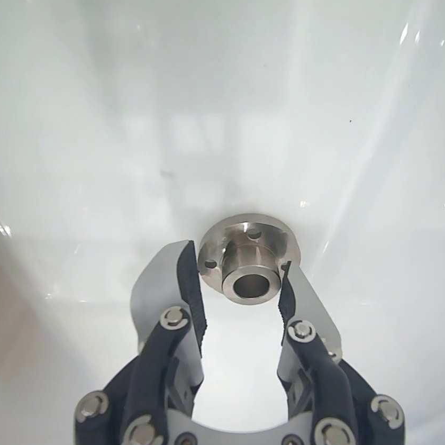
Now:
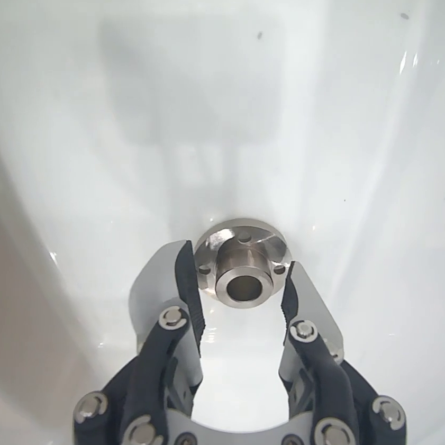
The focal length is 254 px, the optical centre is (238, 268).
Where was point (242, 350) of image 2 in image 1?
[217, 313]
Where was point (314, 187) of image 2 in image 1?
[313, 99]
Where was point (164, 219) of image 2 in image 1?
[117, 131]
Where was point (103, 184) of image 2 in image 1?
[33, 74]
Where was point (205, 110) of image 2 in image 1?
out of view
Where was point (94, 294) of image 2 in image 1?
[36, 232]
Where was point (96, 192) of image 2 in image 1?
[24, 86]
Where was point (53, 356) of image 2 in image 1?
out of view
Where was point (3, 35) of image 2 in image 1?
out of view
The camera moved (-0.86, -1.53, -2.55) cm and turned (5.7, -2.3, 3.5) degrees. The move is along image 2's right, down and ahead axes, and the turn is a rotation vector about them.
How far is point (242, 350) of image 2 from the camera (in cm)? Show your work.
Same point in image 1: (217, 313)
Lens distortion: small
Without the rotation = (217, 313) rotated by (-5.7, 2.3, -3.5) degrees = (230, 340)
Shift in x = 230 − 242 = -12 px
Pixels from centre = 230 − 238 = -8 px
Depth = (focal length × move right − pixels from centre × move ahead) / shift = (254 × (-0.86) − (-8) × (-2.55)) / (-12) = (-218.44 − 20.4) / (-12) = -238.84 / (-12) = 19.9 cm
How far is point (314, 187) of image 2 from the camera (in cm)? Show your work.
Same point in image 1: (313, 99)
Lens distortion: small
Without the rotation = (313, 99) rotated by (-5.7, 2.3, -3.5) degrees = (310, 127)
Shift in y = 127 − 187 = -60 px
Pixels from centre = 127 − 268 = -141 px
Depth = (focal length × move down − pixels from centre × move ahead) / shift = (254 × (-1.53) − (-141) × (-2.55)) / (-60) = (-388.62 − 359.55) / (-60) = -748.17 / (-60) = 12.5 cm
